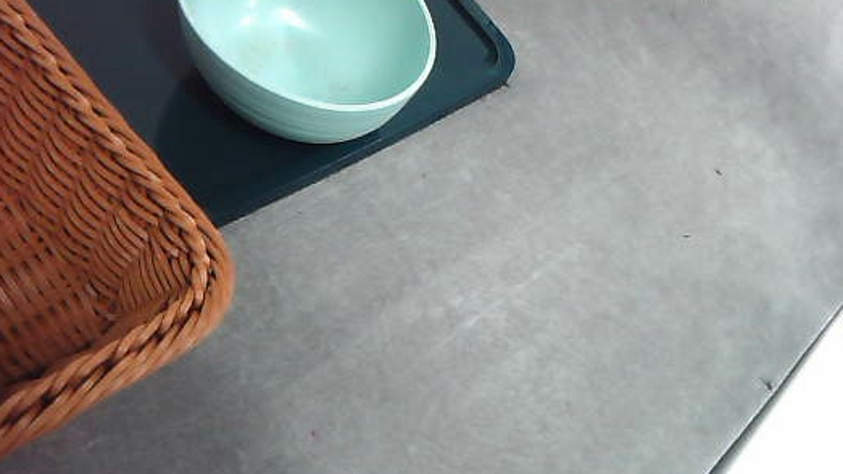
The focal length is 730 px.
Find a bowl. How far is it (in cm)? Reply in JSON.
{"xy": [315, 41], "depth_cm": 39.8}
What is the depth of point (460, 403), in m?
0.357
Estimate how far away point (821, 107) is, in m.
0.618
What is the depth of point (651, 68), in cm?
54.0
